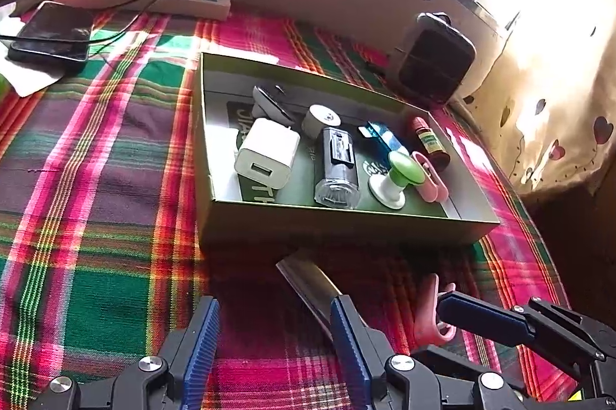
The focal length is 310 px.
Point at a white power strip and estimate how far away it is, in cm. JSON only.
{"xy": [213, 5], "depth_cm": 33.8}
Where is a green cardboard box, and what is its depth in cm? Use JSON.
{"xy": [238, 207], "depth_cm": 13.2}
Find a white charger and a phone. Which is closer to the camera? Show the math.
White charger: pixel (266, 155), depth ≈ 17.6 cm
Phone: pixel (53, 21), depth ≈ 20.5 cm
Comparison: 17.6 < 20.5
Closer to the camera: white charger
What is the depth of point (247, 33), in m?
0.35
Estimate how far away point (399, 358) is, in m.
0.08
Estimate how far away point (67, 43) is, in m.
0.19
